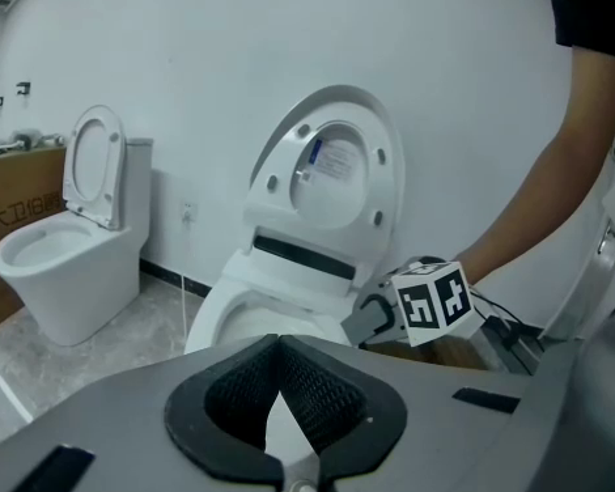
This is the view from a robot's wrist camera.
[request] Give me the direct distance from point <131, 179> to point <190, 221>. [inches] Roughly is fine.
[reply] 12 in
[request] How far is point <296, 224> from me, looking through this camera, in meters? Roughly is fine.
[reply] 0.52 m
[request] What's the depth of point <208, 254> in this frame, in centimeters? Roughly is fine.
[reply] 81 cm
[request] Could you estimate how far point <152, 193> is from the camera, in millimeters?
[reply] 706 mm
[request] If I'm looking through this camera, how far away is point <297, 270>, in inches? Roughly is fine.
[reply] 21 in
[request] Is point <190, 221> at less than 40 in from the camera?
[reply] Yes
